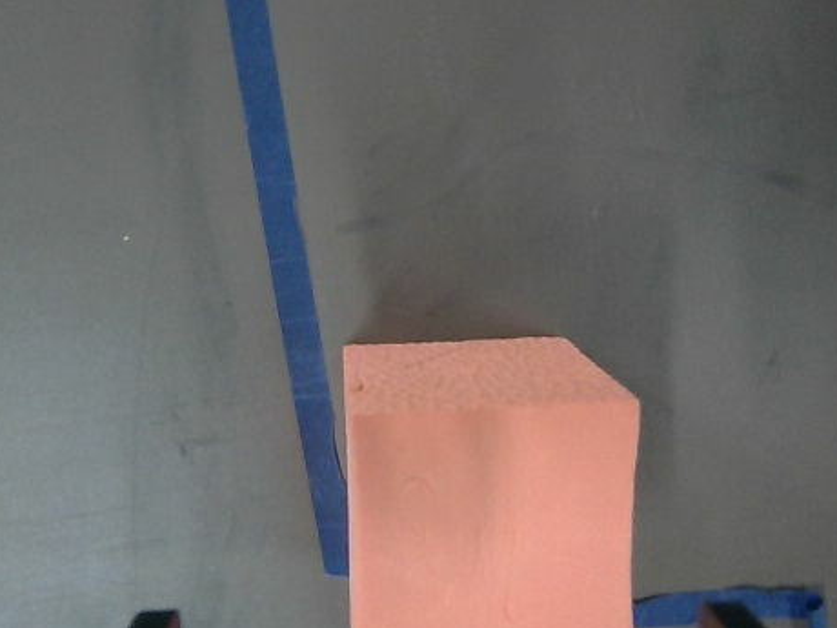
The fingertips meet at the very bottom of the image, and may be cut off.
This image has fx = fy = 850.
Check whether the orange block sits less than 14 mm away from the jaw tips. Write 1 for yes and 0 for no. 0
